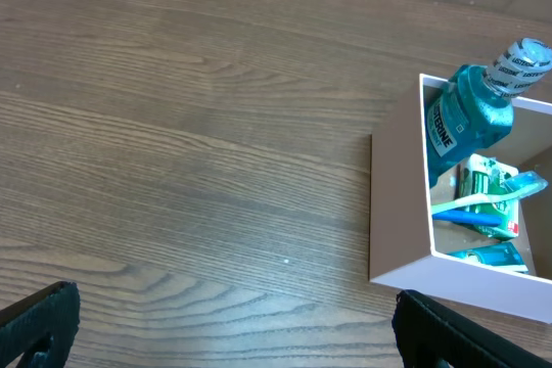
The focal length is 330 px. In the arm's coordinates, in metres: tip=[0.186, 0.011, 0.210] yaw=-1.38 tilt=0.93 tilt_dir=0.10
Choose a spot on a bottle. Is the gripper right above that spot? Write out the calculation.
Bottle: at (469, 106)
Spot straight below the gripper: (203, 337)
Offset right in the picture: about 0.207 m
Offset up in the picture: about 0.171 m
Picture right, in the arm's axes = (cos(yaw), sin(yaw)) = (cos(-1.38), sin(-1.38)) = (0.190, -0.982)
Picture up, in the arm's axes = (-sin(yaw), cos(yaw)) = (0.982, 0.190)
Move = offset right * picture right + offset up * picture up = 0.207 * (0.190, -0.982) + 0.171 * (0.982, 0.190) = (0.207, -0.171) m
Goal = tip + move = (0.186, 0.011) + (0.207, -0.171) = (0.393, -0.160) m
Distance to move = sqrt(0.207^2 + (-0.171)^2) = 0.268 m
Lined up (within 0.02 m)? 0.268 >= 0.02, so no
